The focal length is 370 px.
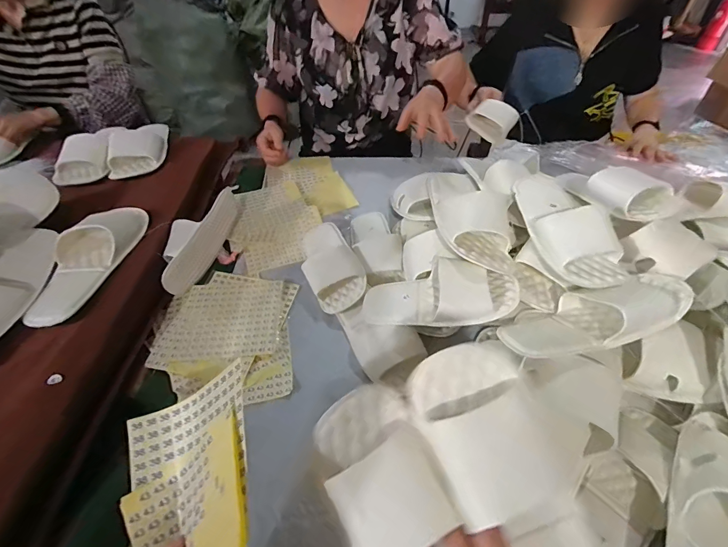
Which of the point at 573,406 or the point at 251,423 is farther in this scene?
the point at 251,423

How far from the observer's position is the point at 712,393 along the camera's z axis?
0.475 meters

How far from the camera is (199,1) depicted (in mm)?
1941

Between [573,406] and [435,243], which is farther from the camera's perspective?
[435,243]

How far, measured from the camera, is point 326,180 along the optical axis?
3.027ft

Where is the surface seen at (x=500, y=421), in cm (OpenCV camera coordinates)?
(11.6, 12.5, 31.5)

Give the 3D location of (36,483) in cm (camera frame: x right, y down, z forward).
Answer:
(-38.2, 24.5, 43.3)

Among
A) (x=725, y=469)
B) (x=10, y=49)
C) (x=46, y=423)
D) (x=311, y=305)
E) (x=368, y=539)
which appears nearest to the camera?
(x=368, y=539)

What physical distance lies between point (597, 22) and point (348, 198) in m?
0.858

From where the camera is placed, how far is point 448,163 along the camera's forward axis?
3.286 ft

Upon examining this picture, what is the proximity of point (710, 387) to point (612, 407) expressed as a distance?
16.1 centimetres

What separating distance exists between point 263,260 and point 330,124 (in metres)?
0.525

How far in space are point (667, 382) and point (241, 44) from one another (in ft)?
8.273

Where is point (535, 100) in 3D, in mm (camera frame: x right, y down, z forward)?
(533, -538, 1151)

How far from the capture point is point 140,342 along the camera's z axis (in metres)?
0.600

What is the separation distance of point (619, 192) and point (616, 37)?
78.6 cm

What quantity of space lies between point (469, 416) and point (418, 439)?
4.8cm

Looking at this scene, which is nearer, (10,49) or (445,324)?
(445,324)

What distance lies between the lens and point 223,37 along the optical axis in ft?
7.046

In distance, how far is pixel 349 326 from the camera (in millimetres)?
623

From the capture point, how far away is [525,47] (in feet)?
3.497

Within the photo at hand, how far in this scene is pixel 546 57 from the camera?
107.6cm

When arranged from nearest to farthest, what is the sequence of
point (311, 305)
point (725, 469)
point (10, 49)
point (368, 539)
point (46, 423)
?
point (368, 539), point (725, 469), point (46, 423), point (311, 305), point (10, 49)
